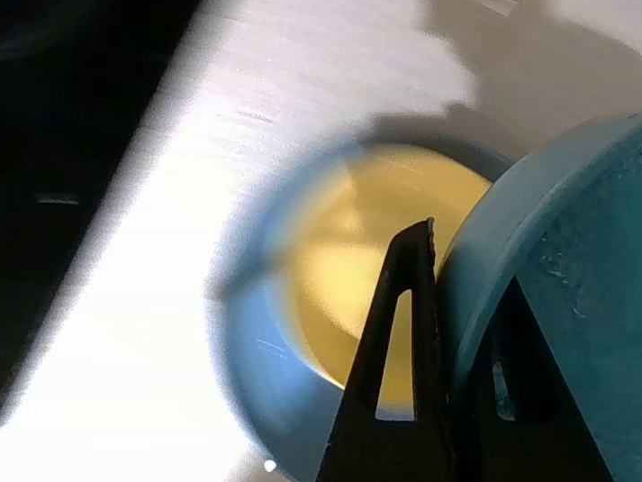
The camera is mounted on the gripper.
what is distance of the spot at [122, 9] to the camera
34.5 centimeters

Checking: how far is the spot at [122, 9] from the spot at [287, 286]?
18.1 centimeters

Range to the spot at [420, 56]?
33.5 centimeters

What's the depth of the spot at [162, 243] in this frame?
32.9 centimeters

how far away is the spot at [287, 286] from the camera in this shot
31.2 centimeters

